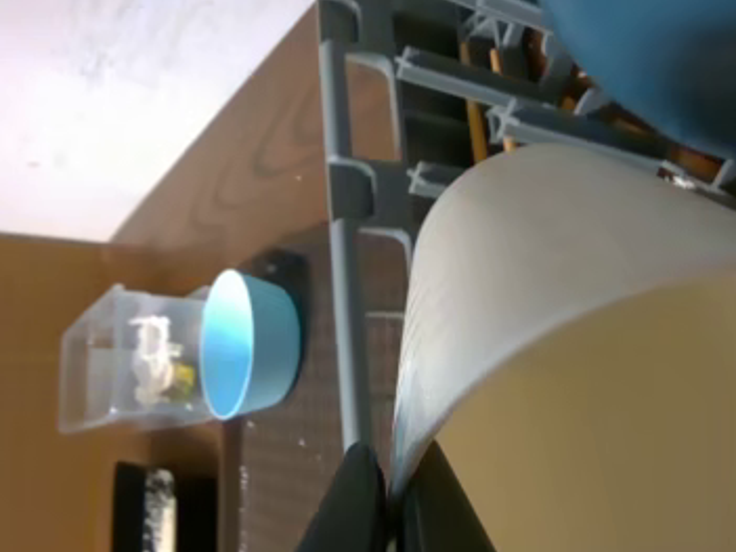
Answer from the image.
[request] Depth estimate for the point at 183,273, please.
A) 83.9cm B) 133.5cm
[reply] A
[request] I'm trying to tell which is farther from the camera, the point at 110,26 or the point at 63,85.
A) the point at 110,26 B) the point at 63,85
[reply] B
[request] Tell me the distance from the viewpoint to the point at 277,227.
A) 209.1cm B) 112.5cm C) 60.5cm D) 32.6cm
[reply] C
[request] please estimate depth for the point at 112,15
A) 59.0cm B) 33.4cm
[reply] A
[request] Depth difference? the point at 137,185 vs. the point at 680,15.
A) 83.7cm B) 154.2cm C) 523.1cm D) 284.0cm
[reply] A
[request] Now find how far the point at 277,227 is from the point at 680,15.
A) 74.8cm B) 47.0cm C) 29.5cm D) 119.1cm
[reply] B
